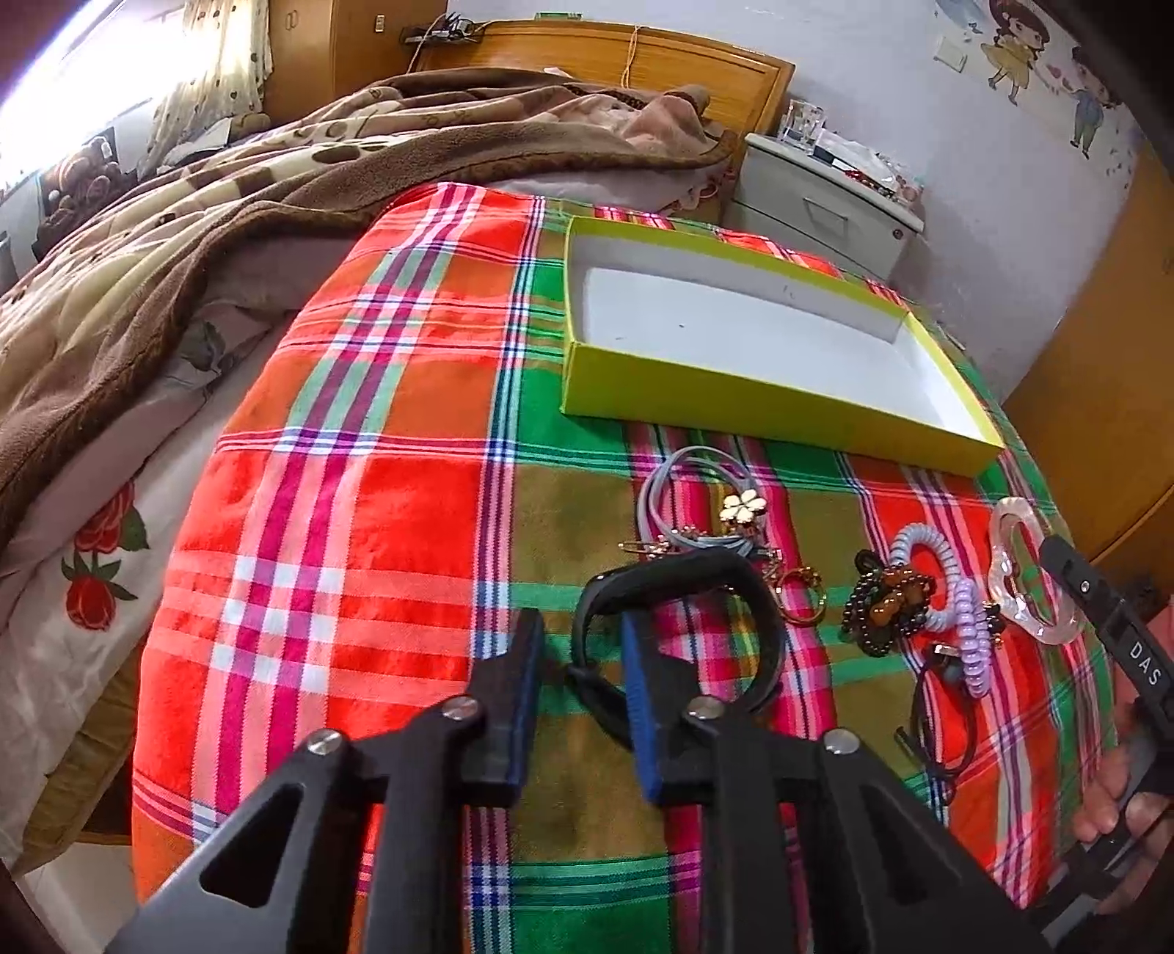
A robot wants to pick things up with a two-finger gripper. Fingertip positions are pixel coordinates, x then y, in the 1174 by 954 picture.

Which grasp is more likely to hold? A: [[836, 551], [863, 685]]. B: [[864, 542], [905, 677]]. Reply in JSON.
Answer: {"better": "B", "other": "slips"}

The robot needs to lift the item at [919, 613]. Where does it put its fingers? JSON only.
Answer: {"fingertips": [[861, 551], [889, 664]]}

